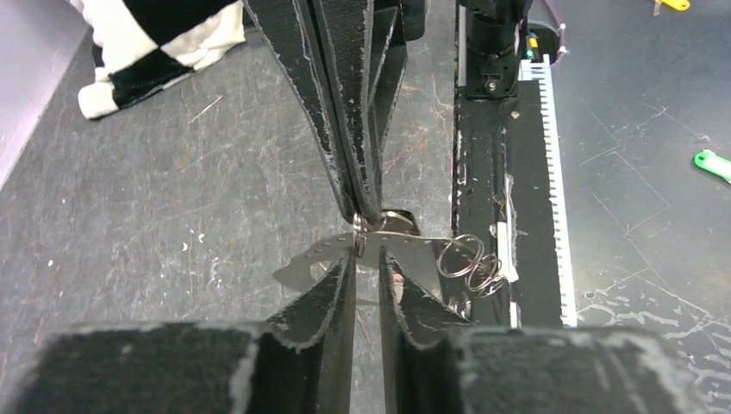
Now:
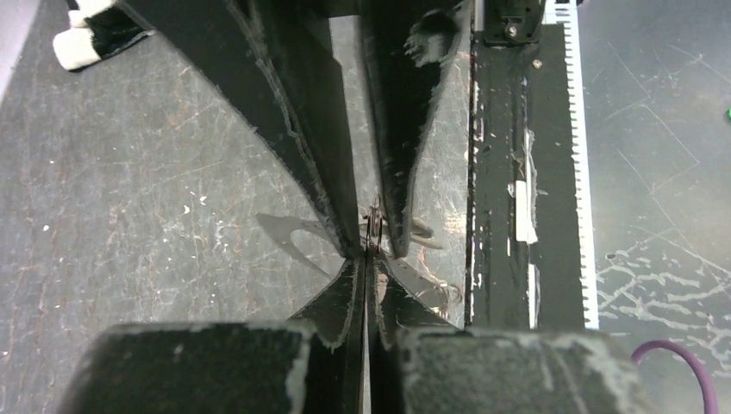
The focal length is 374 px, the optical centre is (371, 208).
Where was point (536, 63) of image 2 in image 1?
[514, 114]
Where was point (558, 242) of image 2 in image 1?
[538, 281]
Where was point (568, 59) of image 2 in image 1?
[544, 111]
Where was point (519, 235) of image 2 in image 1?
[501, 273]
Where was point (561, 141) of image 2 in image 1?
[539, 185]
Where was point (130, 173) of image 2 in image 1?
[135, 212]
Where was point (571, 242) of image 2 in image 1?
[551, 281]
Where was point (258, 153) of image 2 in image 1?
[255, 195]
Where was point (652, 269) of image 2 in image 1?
[631, 308]
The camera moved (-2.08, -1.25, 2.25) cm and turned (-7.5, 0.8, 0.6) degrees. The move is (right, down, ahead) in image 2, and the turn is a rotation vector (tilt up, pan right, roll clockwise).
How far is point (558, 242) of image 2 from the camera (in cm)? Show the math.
Match in image 1: (538, 281)
Lens distortion: small
Without the rotation = (538, 281) rotated by (7.5, -0.8, -0.6) degrees = (530, 229)
Disparity in x = 530 - 558 = -28 px
Pixels from centre = 530 - 371 = 159 px
Depth = (focal length * move right - pixels from centre * move ahead) / disparity = (374 * (-2.08) - 159 * 2.25) / (-28) = (-777.92 - 357.75) / (-28) = -1135.67 / (-28) = 40.6 cm
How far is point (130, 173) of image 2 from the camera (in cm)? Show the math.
Match in image 1: (135, 212)
Lens distortion: small
Without the rotation = (135, 212) rotated by (7.5, -0.8, -0.6) degrees = (126, 165)
Disparity in y = 165 - 173 = -8 px, too small to triangulate
Depth by eye ~ 50.0 cm
